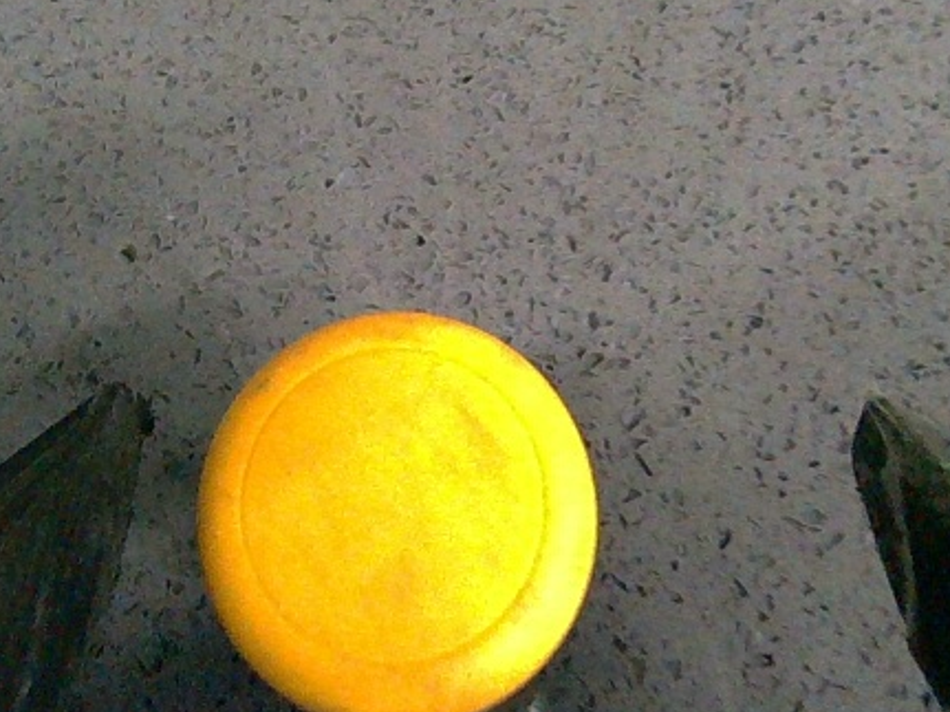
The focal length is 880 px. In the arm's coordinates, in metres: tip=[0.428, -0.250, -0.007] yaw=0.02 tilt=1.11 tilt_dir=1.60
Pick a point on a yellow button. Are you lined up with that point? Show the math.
Yellow button: pixel (400, 521)
Spot straight below the gripper: (486, 418)
Gap right in the picture: about -0.010 m
Gap up in the picture: about -0.017 m
Picture right, in the arm's axes = (cos(yaw), sin(yaw)) = (cos(0.02), sin(0.02)) = (1.000, 0.020)
Picture up, in the arm's axes = (-sin(yaw), cos(yaw)) = (-0.020, 1.000)
Move = gap right * picture right + gap up * picture up = -0.010 * (1.000, 0.020) + (-0.017) * (-0.020, 1.000) = (-0.010, -0.017) m
New position = tip + move = (0.428, -0.250) + (-0.010, -0.017) = (0.418, -0.267) m
Length of the move = sqrt((-0.010)^2 + (-0.017)^2) = 0.01972 m
Lined up (within 0.02 m)? 0.01972 < 0.02, so yes
